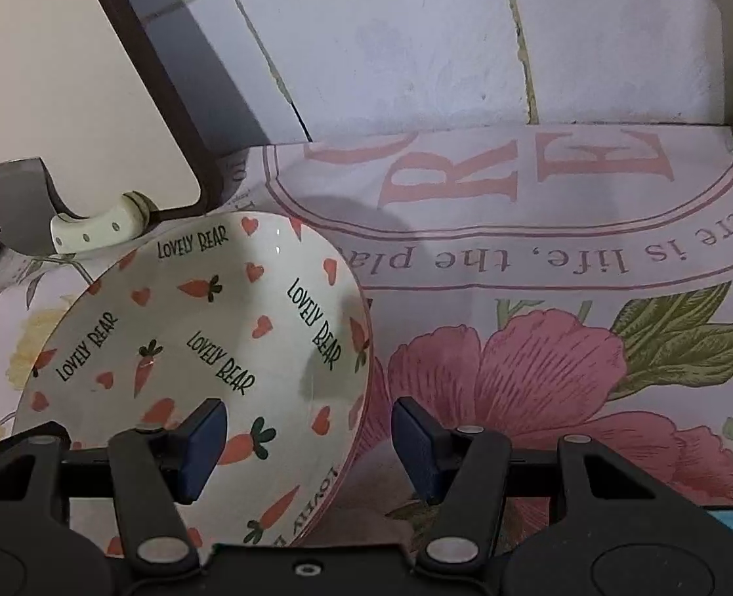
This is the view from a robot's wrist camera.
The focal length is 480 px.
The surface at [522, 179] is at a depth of 24.4cm.
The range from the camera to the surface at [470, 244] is 22.9cm.
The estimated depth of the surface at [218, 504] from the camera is 18.5cm.
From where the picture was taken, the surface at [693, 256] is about 18.5cm away.
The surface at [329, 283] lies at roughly 20.8cm from the camera.
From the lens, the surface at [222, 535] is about 17.4cm away.
